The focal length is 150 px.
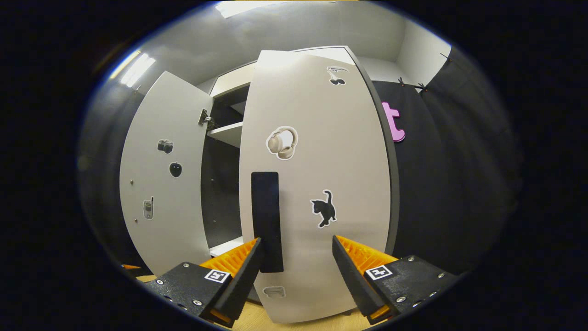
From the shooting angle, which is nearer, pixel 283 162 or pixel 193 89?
pixel 283 162

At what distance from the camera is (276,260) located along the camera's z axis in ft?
0.50

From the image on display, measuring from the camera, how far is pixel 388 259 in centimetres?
7.4

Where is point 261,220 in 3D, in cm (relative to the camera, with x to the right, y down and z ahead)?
(-4.0, 7.0, 16.1)

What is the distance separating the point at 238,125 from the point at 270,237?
0.36 metres

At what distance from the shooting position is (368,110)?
0.22 meters

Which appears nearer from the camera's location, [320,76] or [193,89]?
[320,76]

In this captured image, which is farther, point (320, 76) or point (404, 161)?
point (404, 161)

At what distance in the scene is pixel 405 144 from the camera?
0.62 m

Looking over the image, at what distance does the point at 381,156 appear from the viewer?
0.21 m

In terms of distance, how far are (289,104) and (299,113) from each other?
0.089 ft

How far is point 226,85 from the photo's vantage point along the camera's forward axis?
1.294ft

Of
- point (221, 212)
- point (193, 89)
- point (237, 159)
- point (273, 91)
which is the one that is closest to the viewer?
point (273, 91)

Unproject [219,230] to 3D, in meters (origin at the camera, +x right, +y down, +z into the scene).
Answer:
(-0.276, 0.254, 0.438)

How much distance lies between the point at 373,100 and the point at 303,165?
20.1cm

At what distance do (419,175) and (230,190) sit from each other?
0.92 metres

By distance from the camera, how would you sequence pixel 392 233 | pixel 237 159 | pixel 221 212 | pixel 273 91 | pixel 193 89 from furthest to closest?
pixel 237 159 > pixel 221 212 > pixel 193 89 > pixel 273 91 > pixel 392 233

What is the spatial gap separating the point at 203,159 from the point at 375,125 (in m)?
0.47

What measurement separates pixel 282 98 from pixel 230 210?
505mm

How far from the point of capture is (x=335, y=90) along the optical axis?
0.23 meters

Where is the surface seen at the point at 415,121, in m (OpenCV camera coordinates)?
(0.708, -0.321, 0.597)

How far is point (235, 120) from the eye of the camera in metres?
0.55
